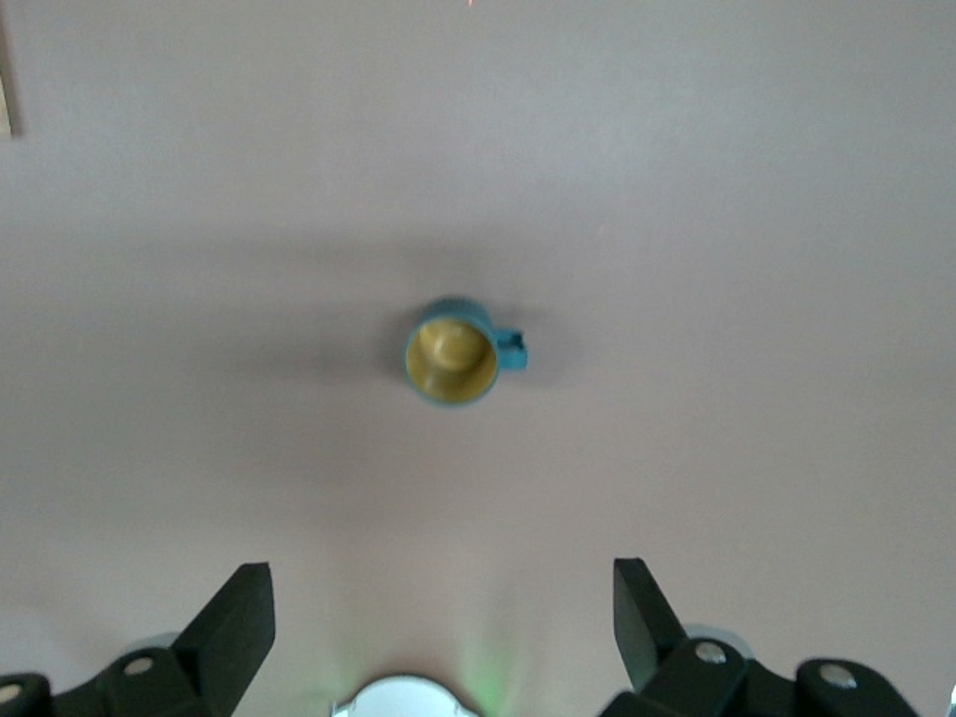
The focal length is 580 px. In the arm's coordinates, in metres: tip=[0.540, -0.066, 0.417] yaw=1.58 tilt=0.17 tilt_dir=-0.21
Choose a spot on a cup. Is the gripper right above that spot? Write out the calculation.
Cup: at (456, 351)
Where the gripper would land: (480, 313)
Error right in the image ≈ -0.025 m
Error up in the image ≈ -0.046 m
Image right, in the arm's axes = (cos(yaw), sin(yaw)) = (cos(1.58), sin(1.58)) = (-0.009, 1.000)
Image up, in the arm's axes = (-sin(yaw), cos(yaw)) = (-1.000, -0.009)
Move = error right × image right + error up × image up = -0.025 × (-0.009, 1.000) + (-0.046) × (-1.000, -0.009) = (0.046, -0.025) m
Target = tip + move = (0.540, -0.066) + (0.046, -0.025) = (0.586, -0.091) m
Length of the move = √(0.046² + (-0.025)²) = 0.052 m
Lined up (within 0.02 m)? 0.052 ≥ 0.02, so no
